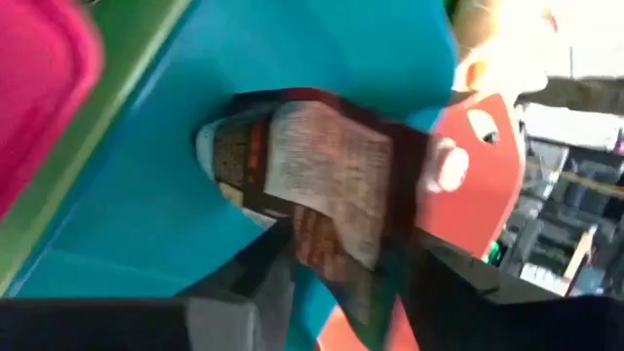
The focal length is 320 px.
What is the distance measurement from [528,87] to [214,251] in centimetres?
35.2

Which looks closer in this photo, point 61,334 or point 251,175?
point 61,334

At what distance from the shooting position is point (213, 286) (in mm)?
62

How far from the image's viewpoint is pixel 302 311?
0.544 ft

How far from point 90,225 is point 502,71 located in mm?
300

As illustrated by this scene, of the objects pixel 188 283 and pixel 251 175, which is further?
pixel 188 283

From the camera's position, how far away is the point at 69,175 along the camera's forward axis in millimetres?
67

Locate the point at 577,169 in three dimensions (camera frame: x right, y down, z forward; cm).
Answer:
(238.6, -7.6, 284.6)

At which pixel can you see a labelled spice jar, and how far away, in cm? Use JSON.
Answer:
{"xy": [322, 186], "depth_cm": 10.7}

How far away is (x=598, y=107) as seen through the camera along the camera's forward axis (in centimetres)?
198.0

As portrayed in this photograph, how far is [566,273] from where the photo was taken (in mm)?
2052

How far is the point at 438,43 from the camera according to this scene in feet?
0.502

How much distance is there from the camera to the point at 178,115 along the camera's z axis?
0.146 metres

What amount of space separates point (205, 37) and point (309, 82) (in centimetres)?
6.5

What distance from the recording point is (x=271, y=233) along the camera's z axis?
9.1cm

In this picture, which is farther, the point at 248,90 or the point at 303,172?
the point at 248,90

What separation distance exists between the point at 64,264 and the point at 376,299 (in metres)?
0.131

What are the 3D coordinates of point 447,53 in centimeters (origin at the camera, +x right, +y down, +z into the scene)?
(6.6, -6.2, 15.7)
